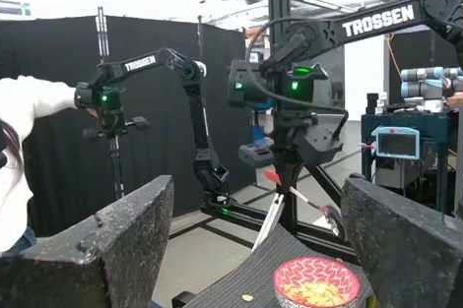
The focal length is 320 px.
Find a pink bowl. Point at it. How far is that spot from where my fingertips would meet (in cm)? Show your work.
Where the fingertips would meet: at (254, 187), depth ≈ 10.9 cm
Pink bowl: at (304, 270), depth ≈ 49.6 cm
Forward = object depth − fingertip depth = 49.6 − 10.9 = 38.7 cm
Right of the fingertips ≈ 11.7 cm
Down from the fingertips ≈ 19.6 cm
Distance = √(forward² + right² + down²) = √(38.7² + 11.7² + 19.6²) = 44.9 cm
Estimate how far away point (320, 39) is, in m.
0.454
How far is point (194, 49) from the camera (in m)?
2.816
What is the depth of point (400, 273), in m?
0.074
